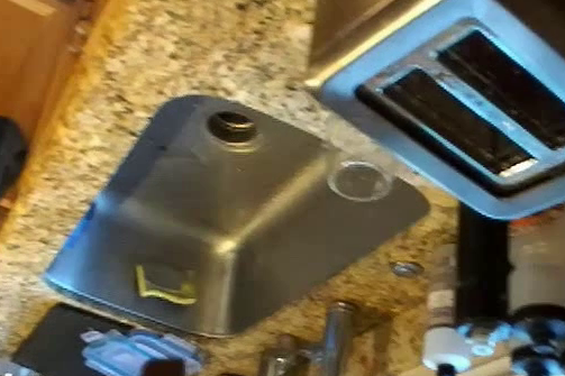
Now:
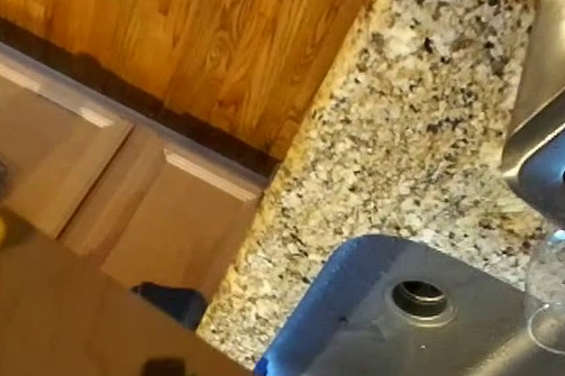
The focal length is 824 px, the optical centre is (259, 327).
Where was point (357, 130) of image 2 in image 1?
[174, 6]
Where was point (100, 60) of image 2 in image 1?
out of view
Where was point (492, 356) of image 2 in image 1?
[298, 175]
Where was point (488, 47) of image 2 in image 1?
out of view
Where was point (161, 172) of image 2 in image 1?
out of view
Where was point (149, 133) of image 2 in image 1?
out of view
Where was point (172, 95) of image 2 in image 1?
out of view
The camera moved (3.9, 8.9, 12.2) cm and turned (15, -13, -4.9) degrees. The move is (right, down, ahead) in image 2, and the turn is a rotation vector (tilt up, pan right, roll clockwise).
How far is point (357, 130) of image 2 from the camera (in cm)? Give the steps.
Same point in image 1: (174, 6)
Lens distortion: small
Without the rotation = (174, 6) rotated by (-15, 13, 4.9) degrees = (379, 238)
Disparity in y = 238 - 130 = 108 px
Pixels from centre = 238 - 327 = -89 px
Depth = (focal length × move down - pixels from centre × move ahead) / disparity = (824 × 8.9 - (-89) × 12.2) / 108 = (7333.6 - (-1085.8)) / 108 = 8419.4 / 108 = 78.0 cm
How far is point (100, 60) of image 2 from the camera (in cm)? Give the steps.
Same point in image 1: out of view, so can't triangulate
Depth by eye ≈ 211.8 cm
